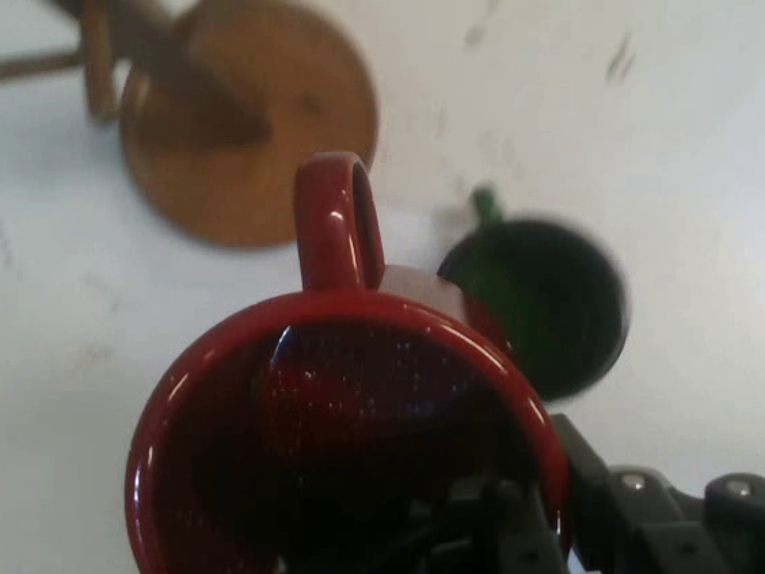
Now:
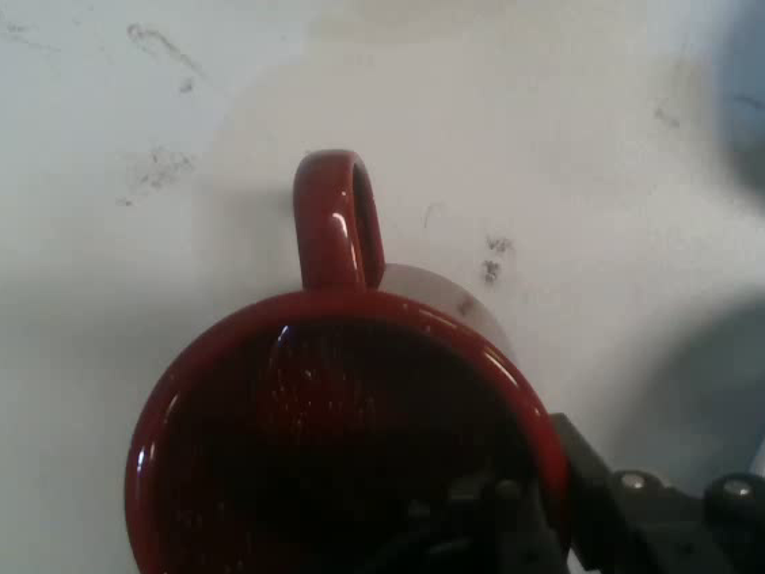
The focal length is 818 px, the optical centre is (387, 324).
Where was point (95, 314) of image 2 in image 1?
[55, 433]
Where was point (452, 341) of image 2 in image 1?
moved
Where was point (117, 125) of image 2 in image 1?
[77, 329]
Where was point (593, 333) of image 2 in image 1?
hidden
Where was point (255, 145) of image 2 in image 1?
[151, 343]
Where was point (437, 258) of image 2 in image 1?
hidden
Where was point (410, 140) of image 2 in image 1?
hidden
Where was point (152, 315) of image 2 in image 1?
[86, 436]
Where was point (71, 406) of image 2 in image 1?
[36, 486]
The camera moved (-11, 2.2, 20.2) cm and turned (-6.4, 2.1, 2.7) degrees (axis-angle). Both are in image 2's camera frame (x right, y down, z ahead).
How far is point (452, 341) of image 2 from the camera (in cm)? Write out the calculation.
Same point in image 1: it moved, so can't triangulate
Depth ≈ 15.4 cm
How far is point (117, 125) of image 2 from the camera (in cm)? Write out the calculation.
Same point in image 1: (77, 329)
Lens distortion: small
With the camera's turn undone = (77, 329) rotated by (6.4, -2.1, -2.7) degrees = (39, 252)
Disparity in y = 252 - 125 = 127 px
Pixels from centre = 252 - 324 = -72 px
Depth = (focal length × move down - pixels from centre × move ahead) / disparity = (818 × 2.2 - (-72) × 20.2) / 127 = (1799.6 - (-1454.4)) / 127 = 3254 / 127 = 25.6 cm
